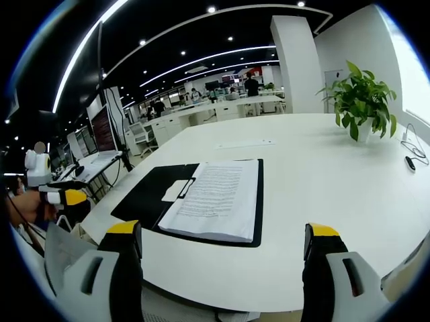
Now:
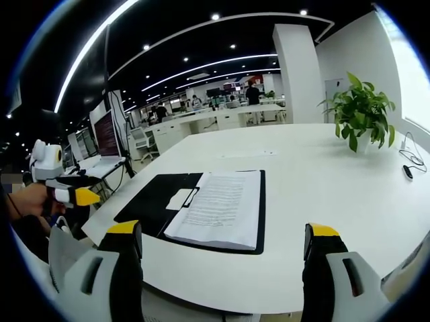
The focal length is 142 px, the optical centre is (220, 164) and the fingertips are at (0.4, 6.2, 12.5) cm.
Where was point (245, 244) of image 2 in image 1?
[241, 235]
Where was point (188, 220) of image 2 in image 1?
[183, 211]
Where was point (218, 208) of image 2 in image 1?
[213, 199]
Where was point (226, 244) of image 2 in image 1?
[222, 236]
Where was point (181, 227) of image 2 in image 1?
[176, 219]
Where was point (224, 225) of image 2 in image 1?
[219, 216]
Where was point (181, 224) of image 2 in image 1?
[175, 215]
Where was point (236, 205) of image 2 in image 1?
[232, 195]
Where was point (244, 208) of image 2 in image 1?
[241, 197]
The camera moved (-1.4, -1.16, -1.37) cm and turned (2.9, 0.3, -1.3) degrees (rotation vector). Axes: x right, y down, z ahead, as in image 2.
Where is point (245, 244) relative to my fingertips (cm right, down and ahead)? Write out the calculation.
Match in image 1: (241, 235)
Lens distortion: too large to triangulate
Estimated depth ~ 23.8 cm
Right of the camera ~ 4.8 cm
Down from the camera ~ 15.2 cm
From the fingertips = (right, down, depth) - fingertips = (4.8, 15.2, 23.8) - (0.4, 6.2, 12.5) = (4.4, 9.0, 11.3) cm
Is that point where the fingertips would close? no
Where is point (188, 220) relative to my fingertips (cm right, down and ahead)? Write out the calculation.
Match in image 1: (183, 211)
Lens distortion: small
Without the rotation = (183, 211) rotated by (-2.9, -0.3, 1.3) degrees = (180, 218)
Shift in x = 180 - 188 = -8 px, too small to triangulate
Estimated depth ~ 32.8 cm
Right of the camera ~ -7.9 cm
Down from the camera ~ 13.8 cm
From the fingertips = (right, down, depth) - fingertips = (-7.9, 13.8, 32.8) - (0.4, 6.2, 12.5) = (-8.3, 7.6, 20.3) cm
Is that point where the fingertips would close? no
